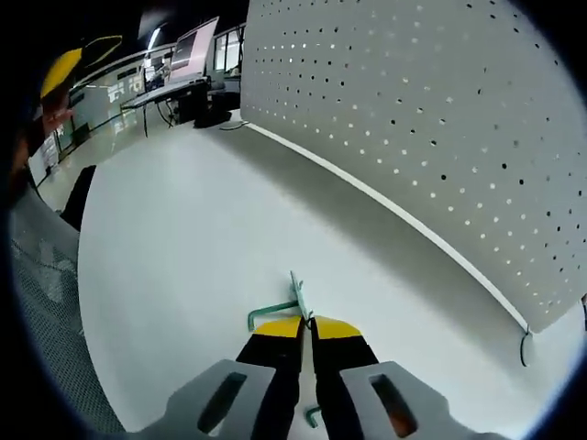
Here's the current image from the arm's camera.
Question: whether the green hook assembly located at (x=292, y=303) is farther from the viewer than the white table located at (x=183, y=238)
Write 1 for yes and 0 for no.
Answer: 0

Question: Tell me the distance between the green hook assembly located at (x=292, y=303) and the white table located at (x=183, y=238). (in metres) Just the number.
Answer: 0.120

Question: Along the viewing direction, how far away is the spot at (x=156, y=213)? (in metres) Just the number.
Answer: 0.179

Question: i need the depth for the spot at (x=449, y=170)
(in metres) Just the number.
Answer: 0.151

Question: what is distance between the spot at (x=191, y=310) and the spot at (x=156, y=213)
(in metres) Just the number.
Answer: 0.133

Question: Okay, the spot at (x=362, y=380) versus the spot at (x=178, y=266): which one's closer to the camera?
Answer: spot at (x=362, y=380)

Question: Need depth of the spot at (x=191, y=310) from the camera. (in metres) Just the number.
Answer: 0.118

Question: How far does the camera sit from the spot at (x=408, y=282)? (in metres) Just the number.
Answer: 0.158

